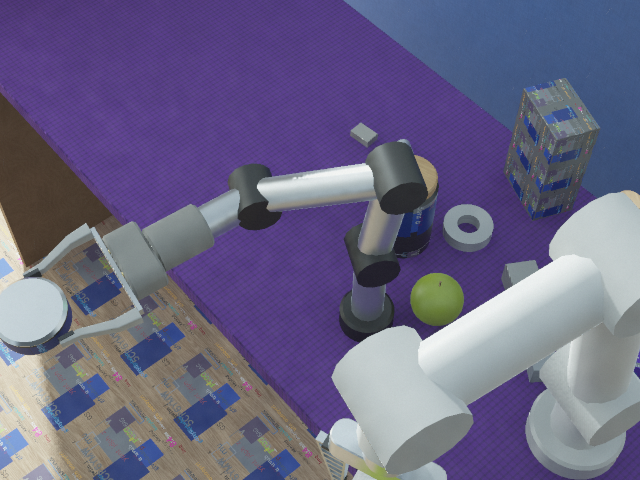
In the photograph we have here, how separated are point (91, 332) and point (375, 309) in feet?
1.19

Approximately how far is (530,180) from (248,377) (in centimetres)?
95.8

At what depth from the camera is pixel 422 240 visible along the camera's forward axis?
4.500 ft

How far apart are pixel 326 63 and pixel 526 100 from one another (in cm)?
39.4

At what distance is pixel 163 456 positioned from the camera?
205.5cm

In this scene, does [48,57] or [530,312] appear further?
[48,57]

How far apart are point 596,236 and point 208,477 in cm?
134.1

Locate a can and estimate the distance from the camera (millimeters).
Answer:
(33, 315), 1116 millimeters

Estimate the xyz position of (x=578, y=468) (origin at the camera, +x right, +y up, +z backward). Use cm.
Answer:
(30.6, -27.0, -118.5)

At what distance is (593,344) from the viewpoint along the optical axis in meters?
0.98

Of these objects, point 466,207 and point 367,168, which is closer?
point 367,168

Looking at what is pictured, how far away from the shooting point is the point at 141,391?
7.025 ft

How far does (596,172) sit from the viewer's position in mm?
1964

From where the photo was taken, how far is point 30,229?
224.8 cm

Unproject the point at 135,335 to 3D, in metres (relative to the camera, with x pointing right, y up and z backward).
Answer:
(-0.409, -0.212, -2.222)

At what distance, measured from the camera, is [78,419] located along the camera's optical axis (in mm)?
2102

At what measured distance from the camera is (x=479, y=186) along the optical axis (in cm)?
147.7

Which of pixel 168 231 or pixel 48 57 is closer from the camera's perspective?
pixel 168 231
